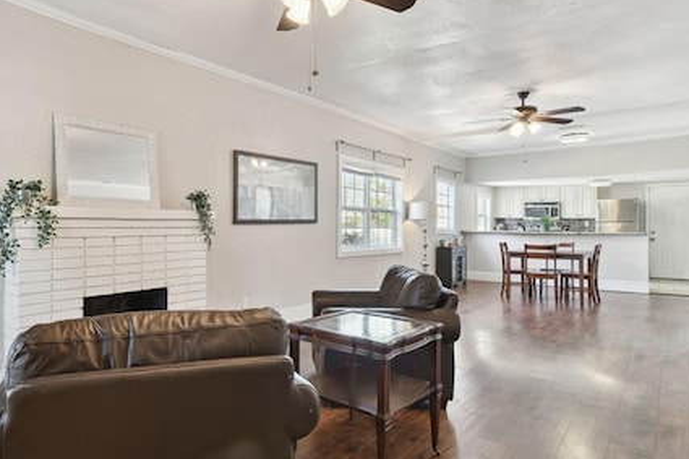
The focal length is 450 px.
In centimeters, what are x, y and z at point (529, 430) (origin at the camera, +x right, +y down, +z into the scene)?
(103, 115, 279)

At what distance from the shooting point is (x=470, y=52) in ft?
13.7

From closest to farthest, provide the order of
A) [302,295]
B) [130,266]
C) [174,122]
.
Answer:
[130,266]
[174,122]
[302,295]

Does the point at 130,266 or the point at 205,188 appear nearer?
the point at 130,266

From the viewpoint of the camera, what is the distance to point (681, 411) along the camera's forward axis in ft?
10.6

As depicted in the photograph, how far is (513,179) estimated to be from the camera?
31.5 feet

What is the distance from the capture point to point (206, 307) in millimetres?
3956

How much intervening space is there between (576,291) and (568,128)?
2.73m

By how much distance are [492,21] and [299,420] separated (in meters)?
3.26

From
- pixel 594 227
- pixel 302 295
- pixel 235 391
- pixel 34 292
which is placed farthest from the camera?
pixel 594 227

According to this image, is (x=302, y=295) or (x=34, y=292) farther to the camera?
(x=302, y=295)

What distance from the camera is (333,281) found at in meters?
5.88

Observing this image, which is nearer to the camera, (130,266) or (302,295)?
(130,266)

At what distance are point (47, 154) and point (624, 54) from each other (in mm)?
4880

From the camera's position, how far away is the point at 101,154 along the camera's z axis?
10.6 feet

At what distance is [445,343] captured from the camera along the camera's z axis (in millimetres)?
2975

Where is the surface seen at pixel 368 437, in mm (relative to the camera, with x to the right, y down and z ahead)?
(114, 1160, 2605)

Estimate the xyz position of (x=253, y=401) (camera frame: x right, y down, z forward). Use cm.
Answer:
(-29, 53, 140)

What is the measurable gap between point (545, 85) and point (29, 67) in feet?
16.2

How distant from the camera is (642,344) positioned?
16.0 ft

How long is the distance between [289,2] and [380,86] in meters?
2.89

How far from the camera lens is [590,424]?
2930mm

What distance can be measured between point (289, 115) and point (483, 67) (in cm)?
208
